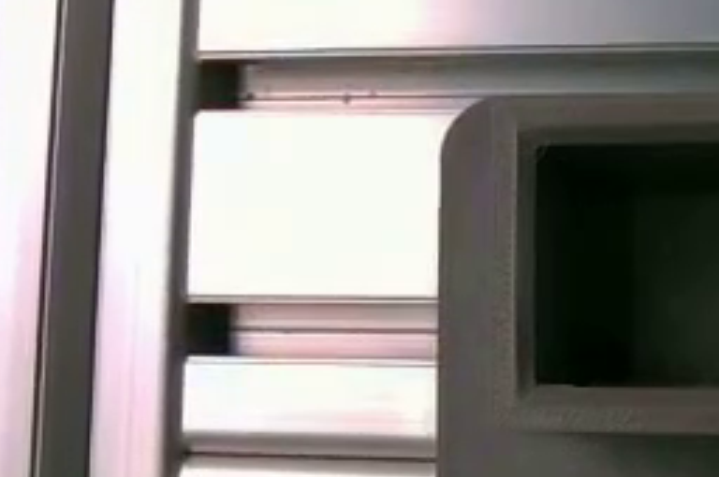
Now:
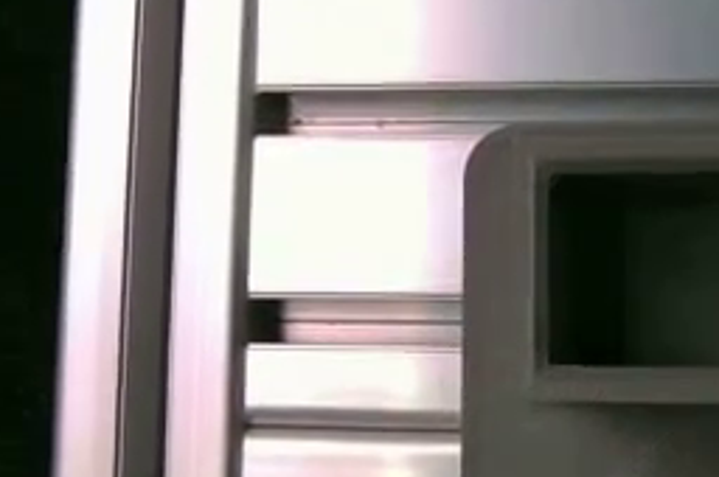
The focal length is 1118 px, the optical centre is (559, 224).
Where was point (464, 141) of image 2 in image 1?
[443, 116]
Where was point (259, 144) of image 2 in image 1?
[201, 121]
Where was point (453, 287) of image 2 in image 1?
[429, 289]
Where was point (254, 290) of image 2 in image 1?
[194, 293]
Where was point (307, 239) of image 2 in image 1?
[260, 233]
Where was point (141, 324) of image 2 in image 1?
[64, 332]
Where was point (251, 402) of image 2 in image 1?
[189, 425]
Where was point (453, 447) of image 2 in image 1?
out of view
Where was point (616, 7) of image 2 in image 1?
out of view
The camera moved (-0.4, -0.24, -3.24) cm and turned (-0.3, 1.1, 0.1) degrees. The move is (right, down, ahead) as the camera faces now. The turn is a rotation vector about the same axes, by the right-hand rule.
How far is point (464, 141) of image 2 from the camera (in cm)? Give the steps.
In image 1: (443, 116)
Lens distortion: small
Without the rotation = (443, 116) rotated by (0.3, -1.1, -0.1) degrees = (421, 110)
Shift in x = 421 - 464 = -43 px
Pixels from centre = 421 - 559 = -138 px
Depth = (focal length * move right - pixels from centre * move ahead) / shift = (1118 * (-0.4) - (-138) * (-3.24)) / (-43) = (-447.2 - 447.12) / (-43) = -894.32 / (-43) = 20.8 cm
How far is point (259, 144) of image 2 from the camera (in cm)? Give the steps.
In image 1: (201, 121)
Lens distortion: small
Without the rotation = (201, 121) rotated by (0.3, -1.1, -0.1) degrees = (177, 115)
Shift in x = 177 - 259 = -82 px
Pixels from centre = 177 - 559 = -382 px
Depth = (focal length * move right - pixels from centre * move ahead) / shift = (1118 * (-0.4) - (-382) * (-3.24)) / (-82) = (-447.2 - 1237.68) / (-82) = -1684.88 / (-82) = 20.5 cm
